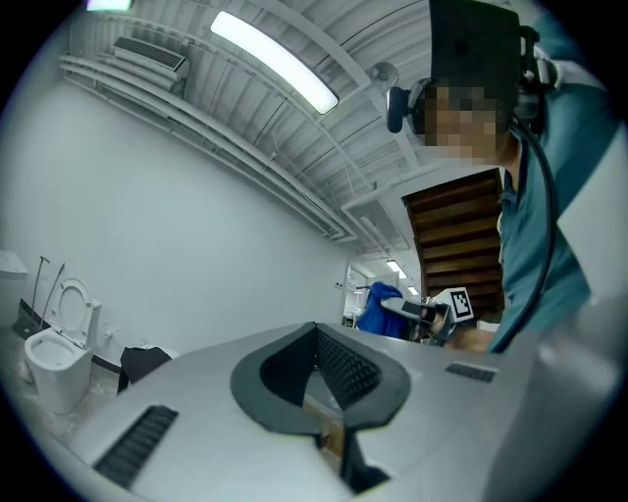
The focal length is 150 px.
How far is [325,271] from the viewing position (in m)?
2.419

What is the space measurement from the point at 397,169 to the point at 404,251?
1832 mm

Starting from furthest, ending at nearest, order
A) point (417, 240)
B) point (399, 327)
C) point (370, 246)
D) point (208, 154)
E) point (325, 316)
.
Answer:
point (370, 246)
point (325, 316)
point (417, 240)
point (208, 154)
point (399, 327)

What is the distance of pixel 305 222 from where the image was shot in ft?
7.551

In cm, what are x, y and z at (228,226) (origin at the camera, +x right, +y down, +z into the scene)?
(-94.5, -27.2, 151.6)

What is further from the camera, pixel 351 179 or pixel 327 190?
pixel 327 190

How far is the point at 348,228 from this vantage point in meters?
2.210

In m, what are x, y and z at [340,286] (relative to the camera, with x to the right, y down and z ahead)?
(0.517, 0.653, 2.631)

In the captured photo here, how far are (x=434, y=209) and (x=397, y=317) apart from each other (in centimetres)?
218.9

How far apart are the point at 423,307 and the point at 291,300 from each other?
1845mm

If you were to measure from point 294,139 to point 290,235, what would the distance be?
1.235 m

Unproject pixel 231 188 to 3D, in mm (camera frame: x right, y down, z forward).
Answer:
(-987, -759, 1584)

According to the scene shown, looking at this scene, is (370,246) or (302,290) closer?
(302,290)

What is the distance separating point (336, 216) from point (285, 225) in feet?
2.380

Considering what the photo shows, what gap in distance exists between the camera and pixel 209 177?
55.65 inches

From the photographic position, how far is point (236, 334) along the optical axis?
1.374 m

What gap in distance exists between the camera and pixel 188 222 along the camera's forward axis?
1.238 metres

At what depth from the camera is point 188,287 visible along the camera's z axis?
1161mm

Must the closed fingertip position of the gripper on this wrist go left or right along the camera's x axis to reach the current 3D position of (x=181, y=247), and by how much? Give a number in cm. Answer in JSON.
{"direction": "left", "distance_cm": 129.2}

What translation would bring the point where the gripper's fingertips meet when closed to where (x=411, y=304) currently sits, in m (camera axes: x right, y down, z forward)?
(0.165, 0.040, 0.112)

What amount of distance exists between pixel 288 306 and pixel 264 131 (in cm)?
217.9

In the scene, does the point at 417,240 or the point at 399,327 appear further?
the point at 417,240

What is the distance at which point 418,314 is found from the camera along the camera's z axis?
0.209m

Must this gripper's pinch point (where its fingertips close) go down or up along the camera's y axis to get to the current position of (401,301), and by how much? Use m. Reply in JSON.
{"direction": "down", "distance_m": 0.036}

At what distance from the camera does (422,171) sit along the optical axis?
1218mm

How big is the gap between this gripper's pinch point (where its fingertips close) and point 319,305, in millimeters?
2255

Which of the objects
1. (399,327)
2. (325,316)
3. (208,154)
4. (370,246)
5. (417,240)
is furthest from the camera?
(370,246)
